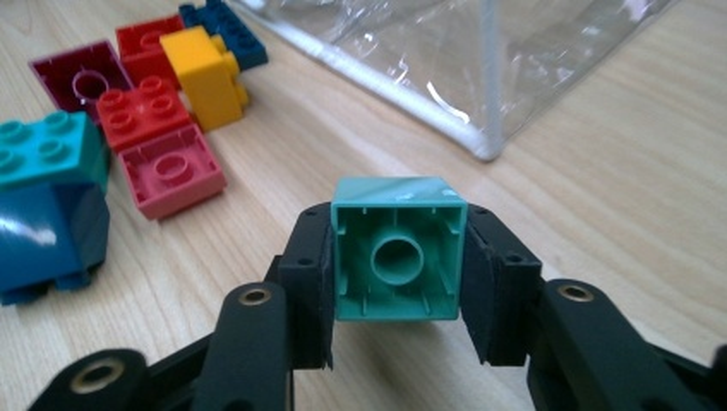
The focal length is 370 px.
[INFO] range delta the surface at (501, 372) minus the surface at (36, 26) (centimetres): -12
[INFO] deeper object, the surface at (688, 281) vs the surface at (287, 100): surface at (287, 100)
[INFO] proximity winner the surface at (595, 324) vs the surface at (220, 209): surface at (595, 324)
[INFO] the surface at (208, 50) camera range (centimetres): 16
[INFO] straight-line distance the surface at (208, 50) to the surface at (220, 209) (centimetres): 7
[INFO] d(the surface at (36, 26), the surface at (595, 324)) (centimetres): 32
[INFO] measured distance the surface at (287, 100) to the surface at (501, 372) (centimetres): 15
